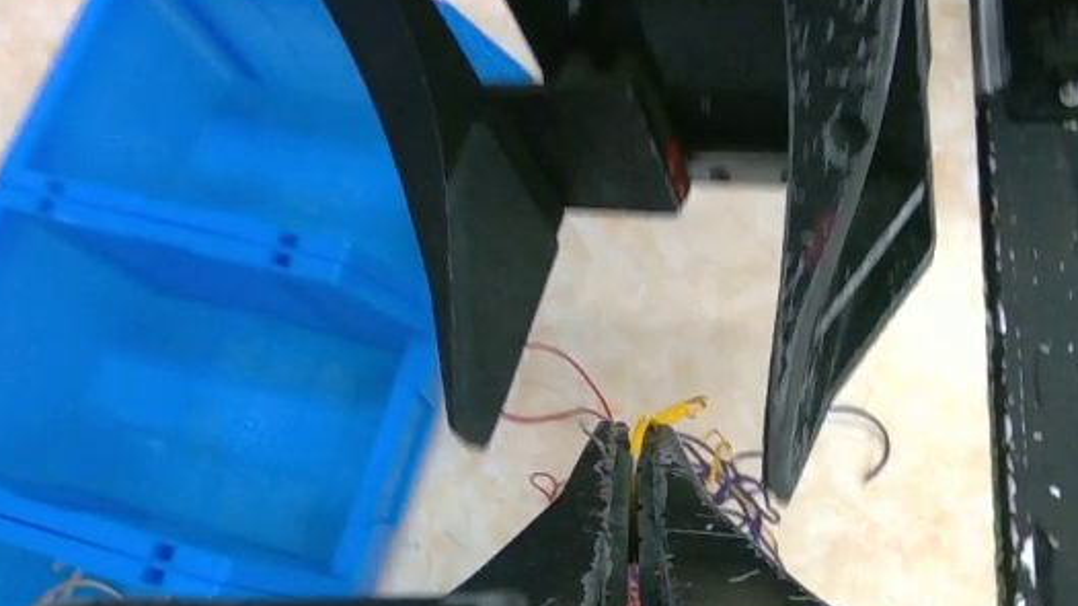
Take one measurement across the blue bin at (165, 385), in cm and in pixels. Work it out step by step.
True size ≈ 15.6 cm
Edge pixels: (122, 552), (180, 226)
Apparent size = √((180 − 122)² + (552 − 226)²) = 331 px
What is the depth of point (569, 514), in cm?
10.4
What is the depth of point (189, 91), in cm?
55.7
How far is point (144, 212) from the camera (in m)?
0.44
